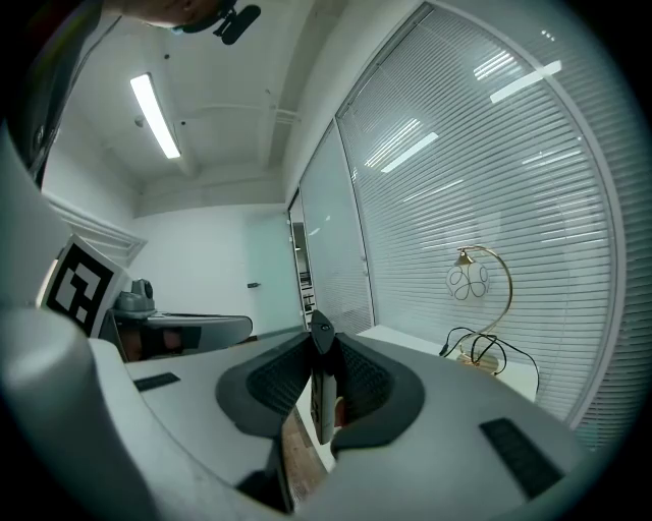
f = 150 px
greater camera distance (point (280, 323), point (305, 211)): point (280, 323)
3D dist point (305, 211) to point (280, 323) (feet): 6.7
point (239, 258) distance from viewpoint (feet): 8.3
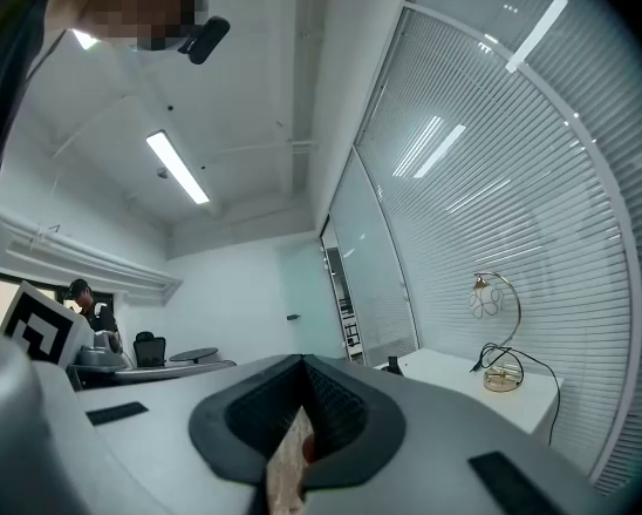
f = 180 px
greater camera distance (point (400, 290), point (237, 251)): point (237, 251)
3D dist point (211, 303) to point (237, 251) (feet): 3.6
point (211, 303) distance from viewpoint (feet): 9.3
